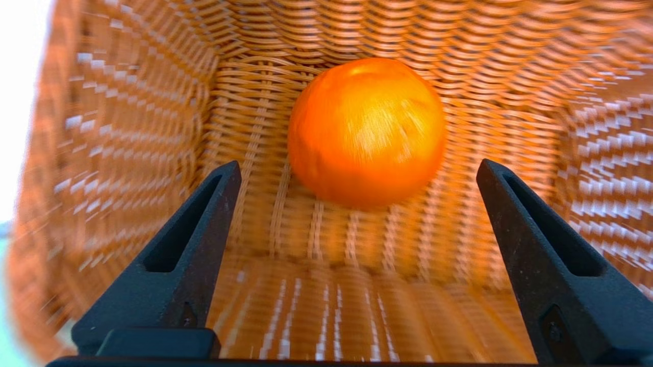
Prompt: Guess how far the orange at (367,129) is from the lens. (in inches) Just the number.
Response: 5.7

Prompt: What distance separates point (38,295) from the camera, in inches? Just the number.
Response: 4.8

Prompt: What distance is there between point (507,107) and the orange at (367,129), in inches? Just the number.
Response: 4.9

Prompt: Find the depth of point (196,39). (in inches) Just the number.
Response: 7.1

